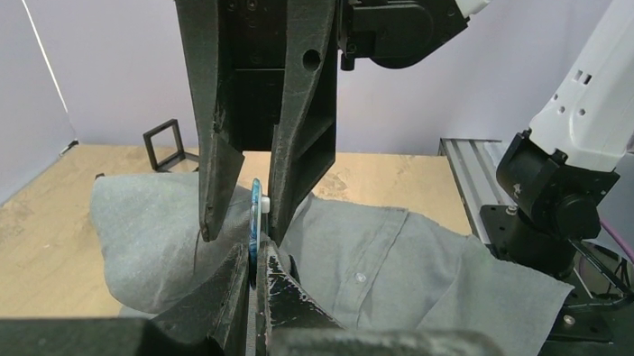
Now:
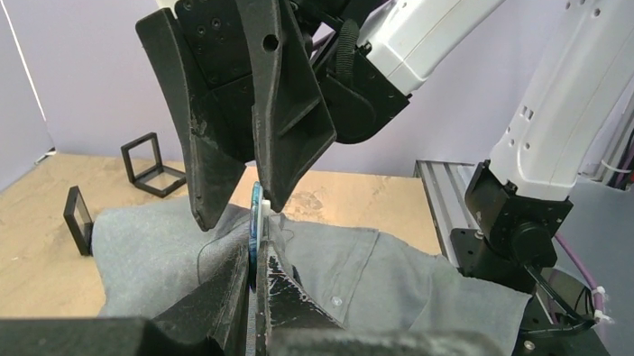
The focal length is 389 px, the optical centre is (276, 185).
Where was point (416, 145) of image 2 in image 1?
[440, 123]
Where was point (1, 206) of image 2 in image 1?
[30, 197]
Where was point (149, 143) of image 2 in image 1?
[170, 130]
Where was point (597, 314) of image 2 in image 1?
out of view
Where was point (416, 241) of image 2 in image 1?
[445, 220]
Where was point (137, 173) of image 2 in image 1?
[159, 160]
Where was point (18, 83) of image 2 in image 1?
[40, 75]
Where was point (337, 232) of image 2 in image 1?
[363, 212]
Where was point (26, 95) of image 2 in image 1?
[48, 88]
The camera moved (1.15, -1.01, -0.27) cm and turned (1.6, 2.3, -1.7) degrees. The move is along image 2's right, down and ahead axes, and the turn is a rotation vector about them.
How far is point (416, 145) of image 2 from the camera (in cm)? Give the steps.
Match in image 1: (440, 123)
Lens distortion: small
Without the rotation = (440, 123) rotated by (-1.6, -2.3, 1.7) degrees = (423, 140)
Shift in x = 423 − 416 = 7 px, too small to triangulate
Estimated depth ≈ 68.4 cm
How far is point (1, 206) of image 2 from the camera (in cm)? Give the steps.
Match in image 1: (30, 197)
Lens distortion: small
Without the rotation = (30, 197) rotated by (-1.6, -2.3, 1.7) degrees = (7, 201)
Shift in x = 7 − 1 = 6 px, too small to triangulate
Estimated depth ≈ 61.6 cm
